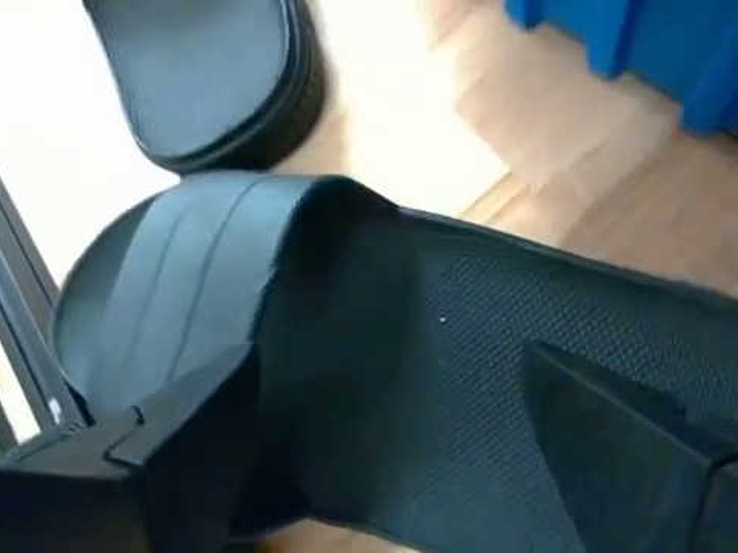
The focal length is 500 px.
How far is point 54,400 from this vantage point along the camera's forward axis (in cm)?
18.9

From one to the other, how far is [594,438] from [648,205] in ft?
0.31

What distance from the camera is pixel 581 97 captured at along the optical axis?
15.9cm

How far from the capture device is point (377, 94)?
182mm

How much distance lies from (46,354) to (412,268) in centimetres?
16.2

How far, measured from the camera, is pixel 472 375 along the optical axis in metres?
0.12

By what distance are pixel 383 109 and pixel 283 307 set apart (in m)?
0.09

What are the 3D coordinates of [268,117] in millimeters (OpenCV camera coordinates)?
(-34, -53, 166)

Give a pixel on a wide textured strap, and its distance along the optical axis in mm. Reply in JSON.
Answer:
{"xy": [196, 274], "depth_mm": 126}

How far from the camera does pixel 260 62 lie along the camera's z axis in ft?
0.57

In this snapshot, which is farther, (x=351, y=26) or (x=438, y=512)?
(x=351, y=26)

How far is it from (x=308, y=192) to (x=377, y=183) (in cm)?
6.2

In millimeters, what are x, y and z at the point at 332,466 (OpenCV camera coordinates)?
(-10, 51, 134)

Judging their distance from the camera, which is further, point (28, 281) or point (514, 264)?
point (28, 281)

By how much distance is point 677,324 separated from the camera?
110mm

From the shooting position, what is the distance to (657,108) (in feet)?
0.50

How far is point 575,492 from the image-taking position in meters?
0.09

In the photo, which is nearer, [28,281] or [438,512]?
[438,512]
